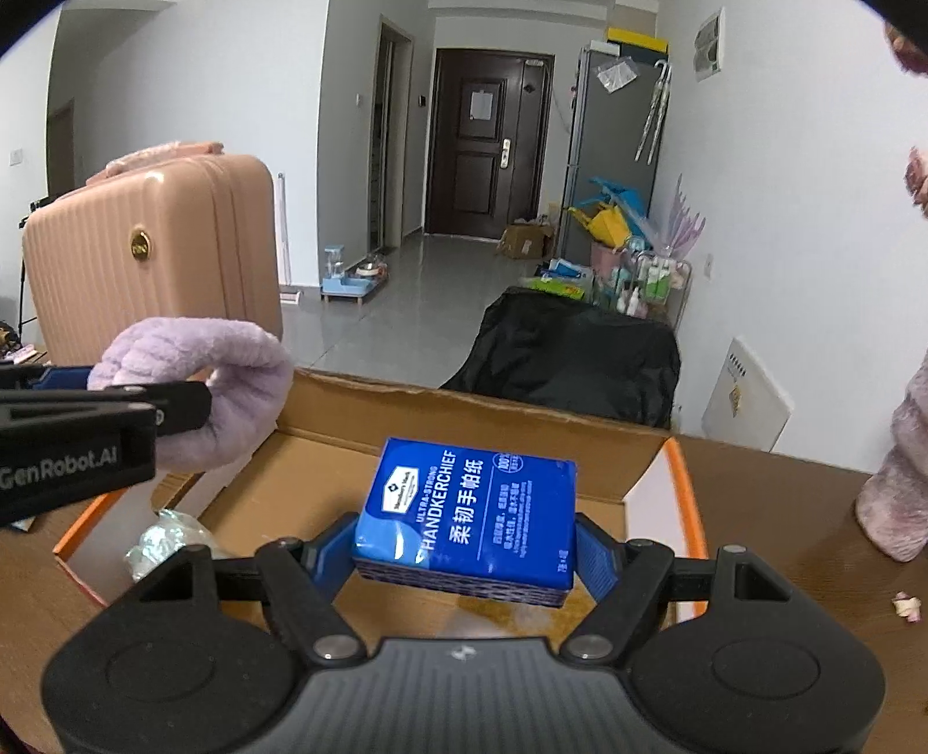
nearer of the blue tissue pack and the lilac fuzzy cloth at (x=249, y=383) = The blue tissue pack.
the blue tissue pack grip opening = 6 centimetres.
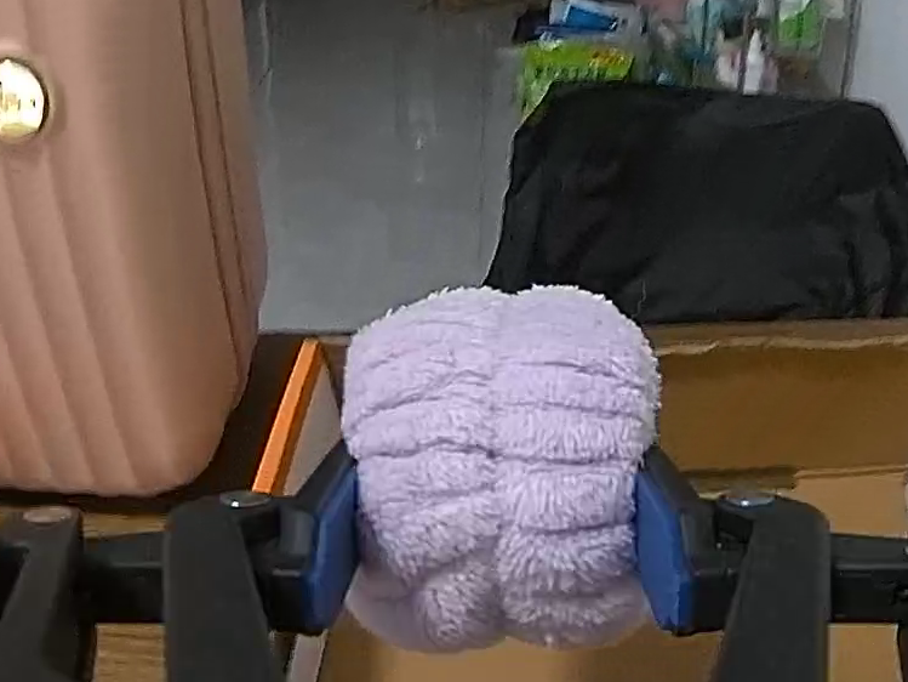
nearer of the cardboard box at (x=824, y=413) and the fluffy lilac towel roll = The fluffy lilac towel roll.
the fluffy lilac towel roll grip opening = 4 centimetres.
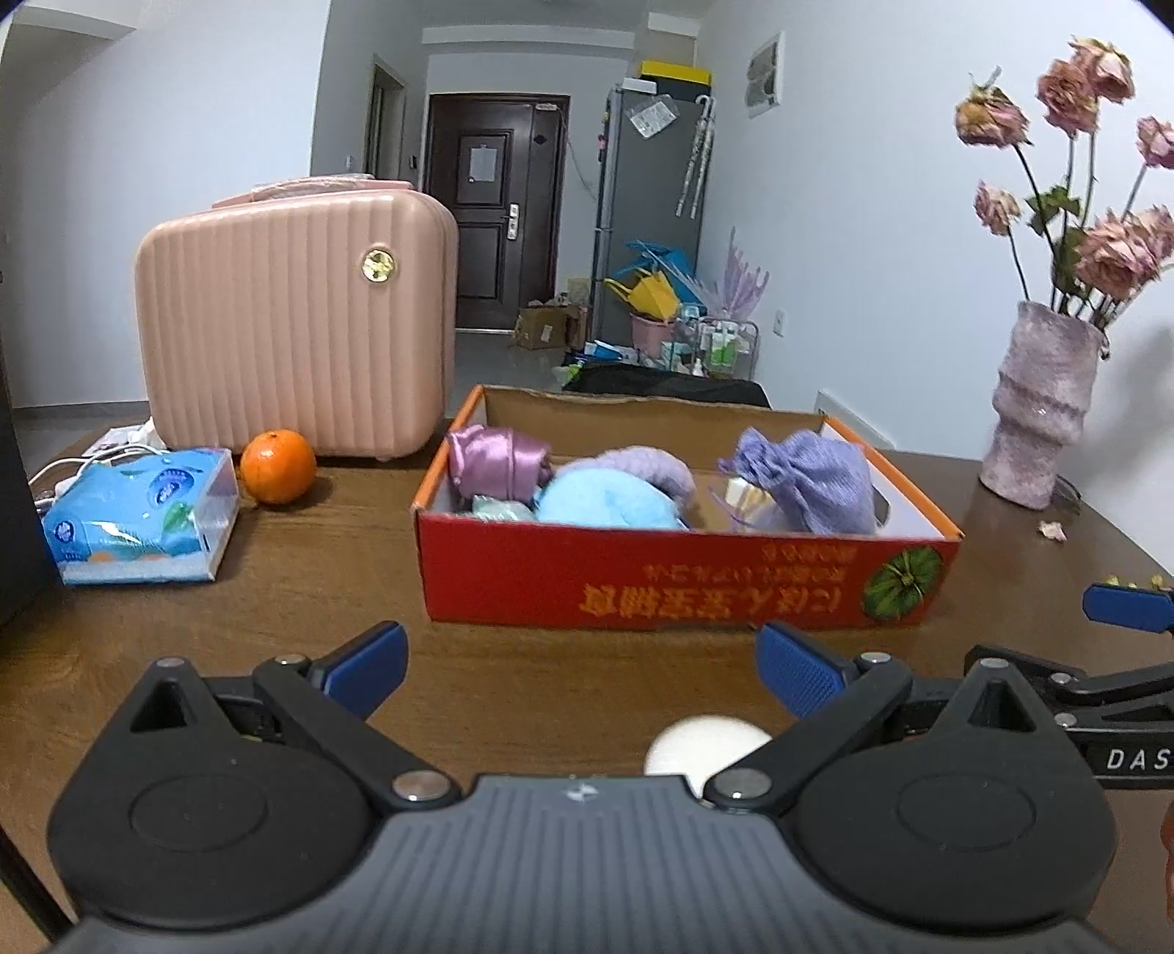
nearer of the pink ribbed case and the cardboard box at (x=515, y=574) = The cardboard box.
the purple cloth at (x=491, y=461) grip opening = 4 centimetres.
